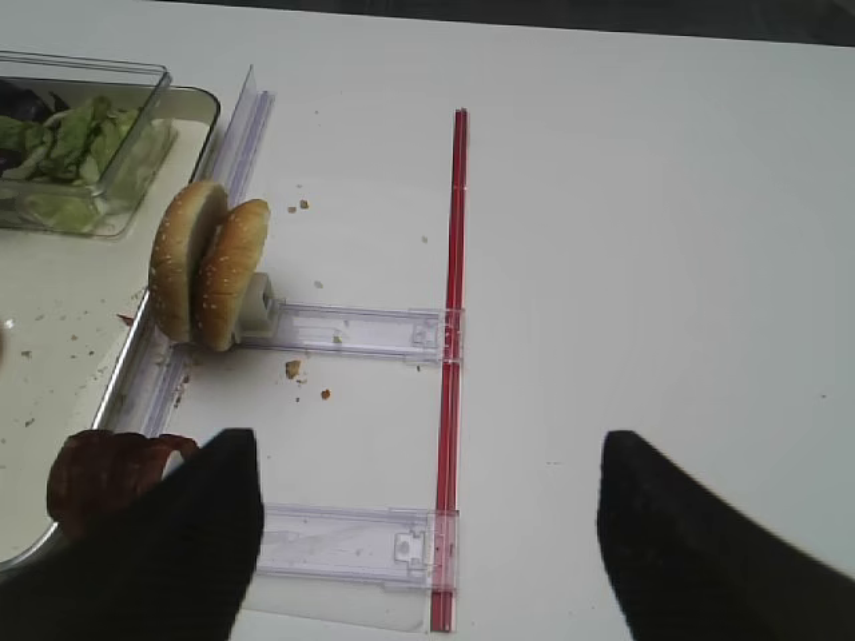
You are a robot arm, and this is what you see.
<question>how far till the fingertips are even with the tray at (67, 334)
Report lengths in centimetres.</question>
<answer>26.5 centimetres</answer>
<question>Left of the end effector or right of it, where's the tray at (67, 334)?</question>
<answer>Left</answer>
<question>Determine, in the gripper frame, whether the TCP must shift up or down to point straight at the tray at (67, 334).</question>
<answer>Down</answer>
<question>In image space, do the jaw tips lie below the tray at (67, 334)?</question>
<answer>Yes</answer>
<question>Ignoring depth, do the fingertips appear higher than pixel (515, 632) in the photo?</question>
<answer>Yes</answer>
